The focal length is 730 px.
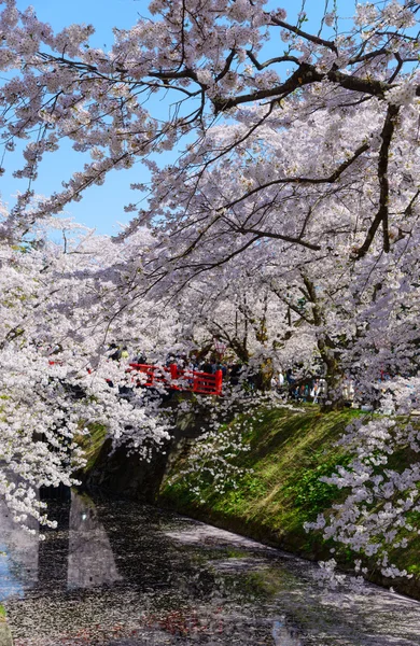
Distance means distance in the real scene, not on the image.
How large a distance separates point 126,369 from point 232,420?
521cm

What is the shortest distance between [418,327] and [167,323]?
1012 cm

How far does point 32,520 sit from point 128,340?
5.44 metres

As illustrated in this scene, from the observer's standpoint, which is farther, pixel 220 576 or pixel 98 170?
pixel 220 576

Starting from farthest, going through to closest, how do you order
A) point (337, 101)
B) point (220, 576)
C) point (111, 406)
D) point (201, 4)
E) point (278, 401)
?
point (278, 401) → point (111, 406) → point (220, 576) → point (337, 101) → point (201, 4)

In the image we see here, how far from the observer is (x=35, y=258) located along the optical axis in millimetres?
16922

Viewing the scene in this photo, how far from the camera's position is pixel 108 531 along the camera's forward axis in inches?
675

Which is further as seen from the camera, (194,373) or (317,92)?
(194,373)

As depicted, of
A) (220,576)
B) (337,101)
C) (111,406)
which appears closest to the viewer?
(337,101)

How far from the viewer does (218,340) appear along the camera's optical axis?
21.6 m

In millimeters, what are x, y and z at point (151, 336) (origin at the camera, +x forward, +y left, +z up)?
(19766, 1600, -367)

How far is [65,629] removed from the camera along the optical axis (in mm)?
9461

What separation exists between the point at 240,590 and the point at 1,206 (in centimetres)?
1337

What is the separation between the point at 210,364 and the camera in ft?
78.9

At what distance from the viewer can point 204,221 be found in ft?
28.2

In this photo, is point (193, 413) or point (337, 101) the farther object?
point (193, 413)

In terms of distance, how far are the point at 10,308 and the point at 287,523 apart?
7423mm

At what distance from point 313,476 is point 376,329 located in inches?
302

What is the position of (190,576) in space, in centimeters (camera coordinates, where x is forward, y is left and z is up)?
(1285, 35, -449)

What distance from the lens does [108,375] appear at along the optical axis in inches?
635

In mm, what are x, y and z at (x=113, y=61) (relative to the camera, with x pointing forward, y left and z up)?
(5184, 689, 1867)

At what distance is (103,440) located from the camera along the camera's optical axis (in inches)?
1096

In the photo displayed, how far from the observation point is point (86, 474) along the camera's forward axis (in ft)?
85.7
